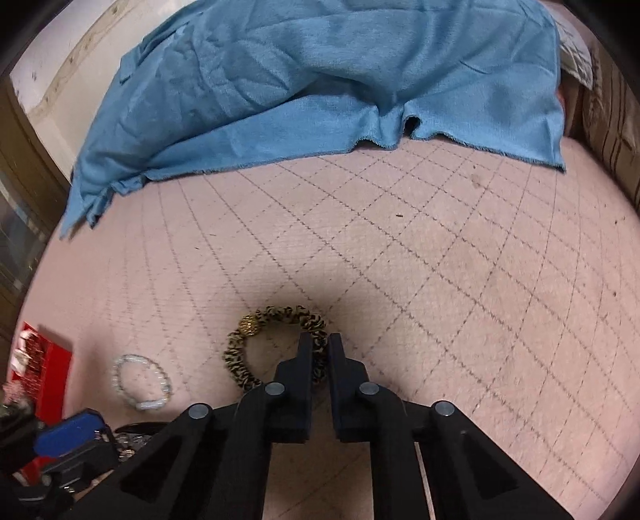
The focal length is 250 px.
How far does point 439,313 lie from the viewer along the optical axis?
0.12 m

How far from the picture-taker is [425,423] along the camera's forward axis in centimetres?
6.4

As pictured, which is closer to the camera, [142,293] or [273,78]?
[142,293]

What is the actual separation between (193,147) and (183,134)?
0.03 meters

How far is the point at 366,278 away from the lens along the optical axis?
148 millimetres

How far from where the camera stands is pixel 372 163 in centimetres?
21.0

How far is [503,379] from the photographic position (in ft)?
0.31

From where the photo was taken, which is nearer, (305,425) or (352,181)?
(305,425)

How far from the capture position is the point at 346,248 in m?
0.16

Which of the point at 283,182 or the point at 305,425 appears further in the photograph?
the point at 283,182

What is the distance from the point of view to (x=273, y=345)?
0.455 feet

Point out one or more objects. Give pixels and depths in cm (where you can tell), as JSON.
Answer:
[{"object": "leopard-print scrunchie", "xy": [272, 316], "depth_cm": 14.4}, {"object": "pale bead bracelet", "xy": [140, 384]}, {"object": "crumpled blue cloth", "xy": [320, 80], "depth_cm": 22.3}, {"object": "red box", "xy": [52, 360]}]

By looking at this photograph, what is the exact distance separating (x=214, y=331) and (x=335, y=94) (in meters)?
0.29

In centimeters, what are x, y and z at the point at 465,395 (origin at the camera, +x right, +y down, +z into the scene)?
(7.7, 6.1, 9.8)

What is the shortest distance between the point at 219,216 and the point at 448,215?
19.8 cm

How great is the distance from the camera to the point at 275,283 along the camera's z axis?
161 mm

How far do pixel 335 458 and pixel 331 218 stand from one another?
15.9cm

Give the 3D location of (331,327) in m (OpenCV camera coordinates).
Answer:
(0.009, 0.029, 0.137)
